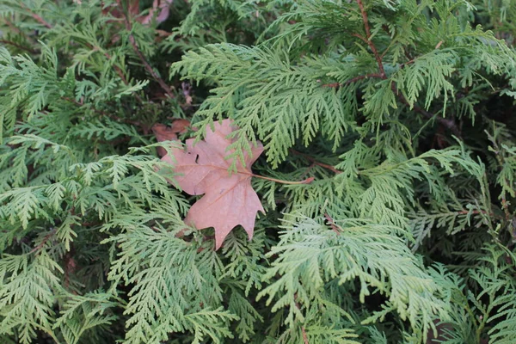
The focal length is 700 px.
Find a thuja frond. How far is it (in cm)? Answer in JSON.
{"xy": [348, 264], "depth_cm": 63.6}
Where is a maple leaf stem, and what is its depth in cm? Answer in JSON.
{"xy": [285, 181], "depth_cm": 77.4}
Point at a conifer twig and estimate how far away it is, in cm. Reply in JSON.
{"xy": [316, 162], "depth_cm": 82.3}
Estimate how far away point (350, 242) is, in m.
0.660
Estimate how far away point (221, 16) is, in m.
0.878
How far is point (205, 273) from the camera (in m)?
0.735
